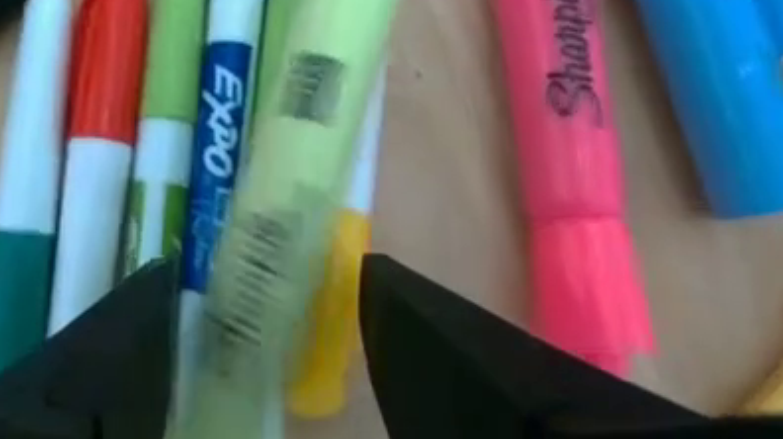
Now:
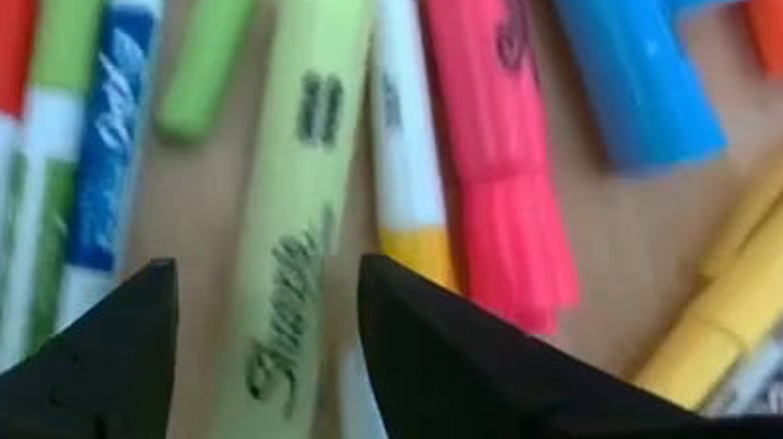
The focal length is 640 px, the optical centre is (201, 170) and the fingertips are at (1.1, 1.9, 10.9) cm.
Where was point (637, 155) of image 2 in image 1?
[736, 203]
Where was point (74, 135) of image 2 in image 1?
[182, 163]
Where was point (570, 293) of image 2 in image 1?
[645, 333]
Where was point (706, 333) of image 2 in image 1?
out of view
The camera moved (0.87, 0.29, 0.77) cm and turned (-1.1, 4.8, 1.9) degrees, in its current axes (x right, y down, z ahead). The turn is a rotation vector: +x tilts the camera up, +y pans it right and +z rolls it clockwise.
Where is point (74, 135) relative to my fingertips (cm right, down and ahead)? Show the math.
Same point in image 1: (182, 163)
Lens distortion: small
Corrected for the turn = (182, 163) rotated by (1.1, -4.8, -1.9) degrees = (128, 152)
Parallax in x = 128 − 74 = 54 px
Pixels from centre = 128 − 201 = -73 px
Depth = (focal length × move right − pixels from centre × move ahead) ÷ parallax = (640 × 0.87 − (-73) × 0.77) ÷ 54 = (556.8 − (-56.21)) ÷ 54 = 613.01 ÷ 54 = 11.4 cm
Right of the camera = (x − centre x) × depth ÷ focal length = (74 − 201) × 11.4 ÷ 640 = -2.3 cm
Down from the camera = (y − centre y) × depth ÷ focal length = (135 − 170) × 11.4 ÷ 640 = -0.6 cm
Offset = (right, down, depth) − fingertips = (-2.3, -0.6, 11.4) − (1.1, 1.9, 10.9) = (-3.4, -2.5, 0.5) cm
Is that point where the fingertips would close? no
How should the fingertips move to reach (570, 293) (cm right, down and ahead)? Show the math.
Same point in image 1: (645, 333)
Lens distortion: too large to triangulate
Depth ≈ 11.6 cm
Right of the camera = (x − centre x) × depth ÷ focal length = (570 − 201) × 11.6 ÷ 640 = 6.7 cm
Down from the camera = (y − centre y) × depth ÷ focal length = (293 − 170) × 11.6 ÷ 640 = 2.2 cm
Offset = (right, down, depth) − fingertips = (6.7, 2.2, 11.6) − (1.1, 1.9, 10.9) = (5.6, 0.3, 0.7) cm
Is that point where the fingertips would close? no
